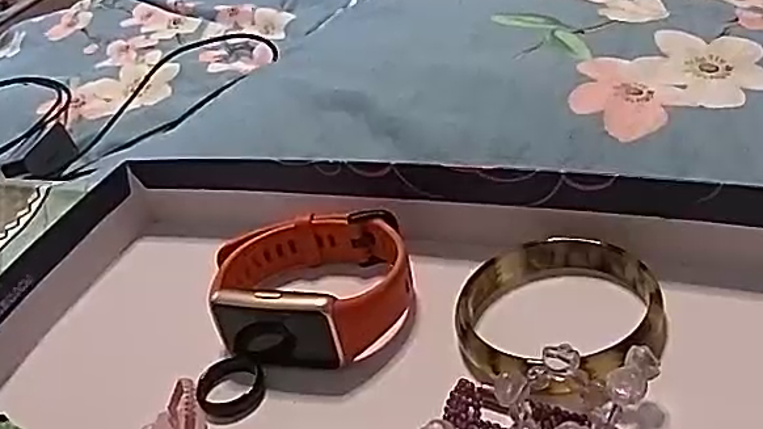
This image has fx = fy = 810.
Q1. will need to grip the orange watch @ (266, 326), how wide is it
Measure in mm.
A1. 62 mm or so.

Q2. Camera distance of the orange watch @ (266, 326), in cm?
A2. Around 23.9 cm.

